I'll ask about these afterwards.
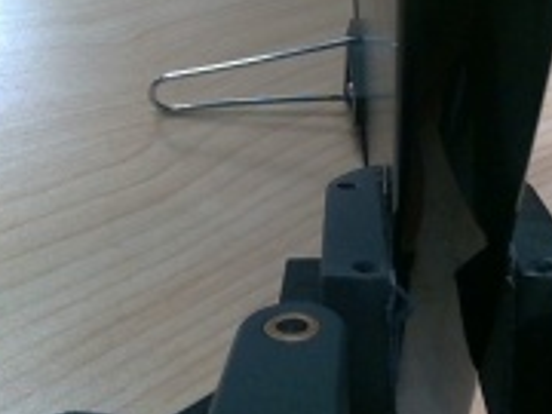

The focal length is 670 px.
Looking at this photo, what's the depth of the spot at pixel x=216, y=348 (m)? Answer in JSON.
{"value_m": 0.177}
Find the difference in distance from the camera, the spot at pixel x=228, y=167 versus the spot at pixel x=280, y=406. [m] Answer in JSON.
{"value_m": 0.158}
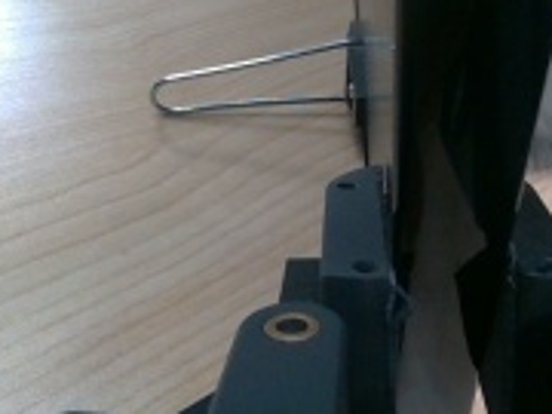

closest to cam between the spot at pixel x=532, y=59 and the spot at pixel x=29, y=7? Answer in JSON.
{"value": "spot at pixel x=532, y=59"}
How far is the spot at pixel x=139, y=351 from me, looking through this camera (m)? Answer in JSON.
{"value_m": 0.173}
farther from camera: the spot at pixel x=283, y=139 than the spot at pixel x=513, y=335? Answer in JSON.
{"value": true}
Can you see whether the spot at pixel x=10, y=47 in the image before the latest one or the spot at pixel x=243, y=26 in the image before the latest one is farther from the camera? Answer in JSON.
{"value": "spot at pixel x=243, y=26 in the image before the latest one"}
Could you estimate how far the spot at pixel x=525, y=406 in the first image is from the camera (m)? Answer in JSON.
{"value_m": 0.080}
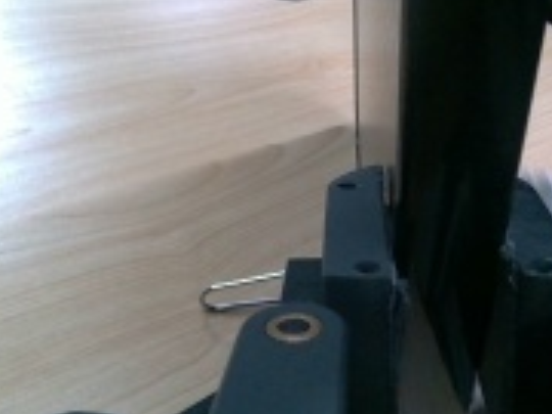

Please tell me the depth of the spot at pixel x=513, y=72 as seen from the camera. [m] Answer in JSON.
{"value_m": 0.064}
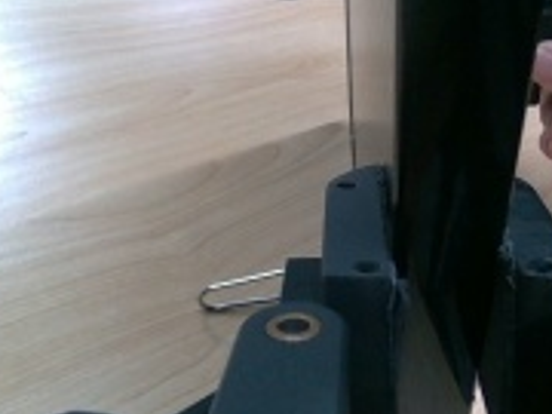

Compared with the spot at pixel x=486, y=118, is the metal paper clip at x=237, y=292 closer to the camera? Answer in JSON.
{"value": false}
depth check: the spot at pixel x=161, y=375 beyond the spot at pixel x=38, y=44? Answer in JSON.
{"value": false}
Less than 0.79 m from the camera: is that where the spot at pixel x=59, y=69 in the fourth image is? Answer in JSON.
{"value": true}
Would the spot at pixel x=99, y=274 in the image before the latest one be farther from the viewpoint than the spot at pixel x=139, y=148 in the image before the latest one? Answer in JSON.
{"value": false}
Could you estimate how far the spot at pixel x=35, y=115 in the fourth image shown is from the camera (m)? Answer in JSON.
{"value_m": 0.360}
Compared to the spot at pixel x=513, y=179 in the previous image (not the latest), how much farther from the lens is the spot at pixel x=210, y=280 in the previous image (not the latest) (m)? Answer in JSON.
{"value_m": 0.230}
